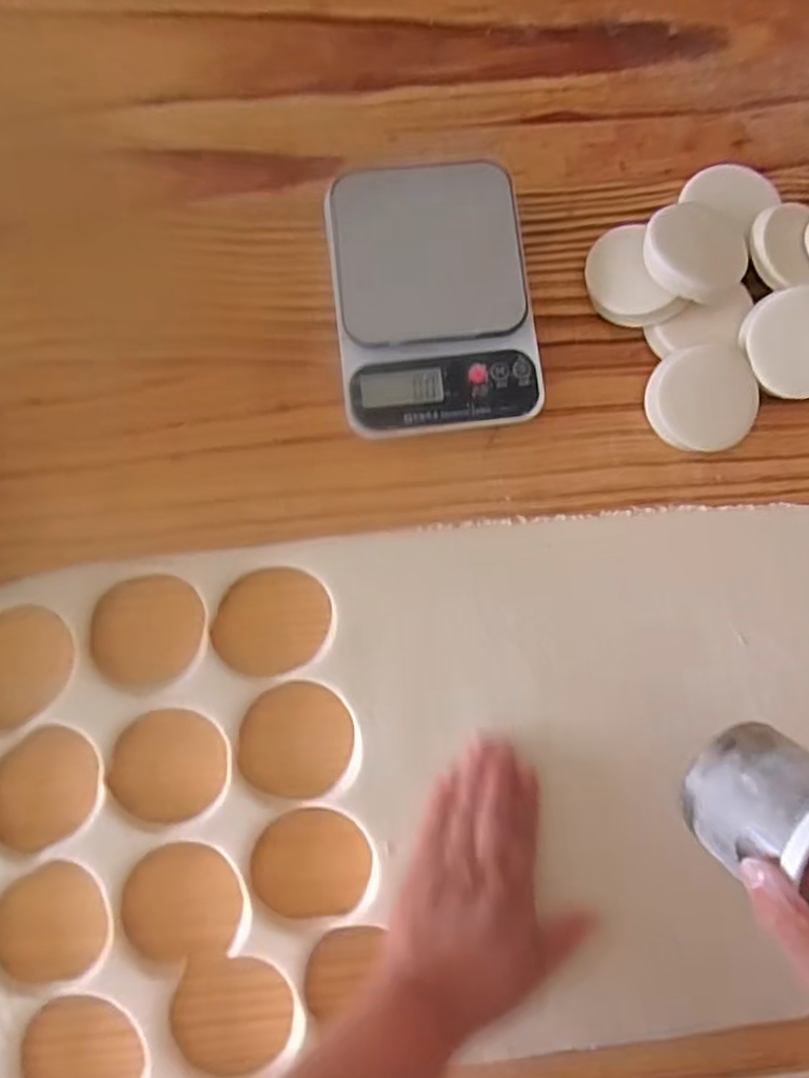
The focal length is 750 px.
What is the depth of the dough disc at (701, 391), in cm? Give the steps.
Opposite edges: (643, 400), (760, 400)
Physical span ≈ 8.3 cm
Span in the image = 760 - 643 = 117 px
Depth = focal length · physical span / span in the image = 750 · 8.3 / 117 = 53.2 cm
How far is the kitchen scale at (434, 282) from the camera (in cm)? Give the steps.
Opposite edges: (420, 164), (448, 430)
Physical span ≈ 18.4 cm
Span in the image = √((448 - 420)² + (430 - 164)²) = 267 px
Depth = focal length · physical span / span in the image = 750 · 18.4 / 267 = 51.7 cm
